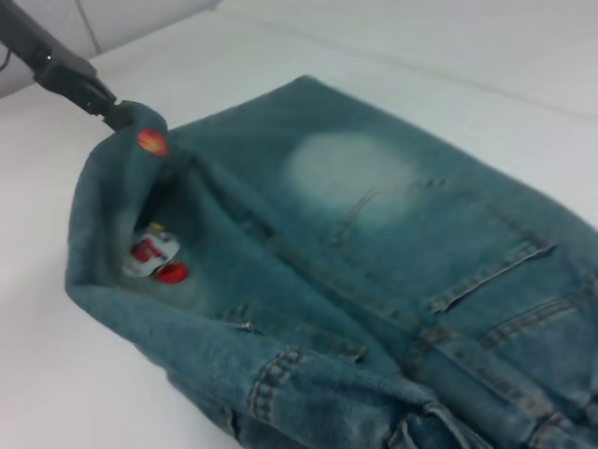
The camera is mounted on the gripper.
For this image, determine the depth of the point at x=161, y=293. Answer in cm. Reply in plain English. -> From where the picture was taken, the point at x=161, y=293 is about 44.0 centimeters away.
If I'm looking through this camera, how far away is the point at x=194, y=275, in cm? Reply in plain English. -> The camera depth at the point at x=194, y=275 is 44.5 centimeters.
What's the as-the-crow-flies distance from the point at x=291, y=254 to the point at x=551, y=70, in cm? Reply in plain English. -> As the crow flies, the point at x=291, y=254 to the point at x=551, y=70 is 33.9 centimeters.
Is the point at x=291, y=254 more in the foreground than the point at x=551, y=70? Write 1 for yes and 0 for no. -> 1
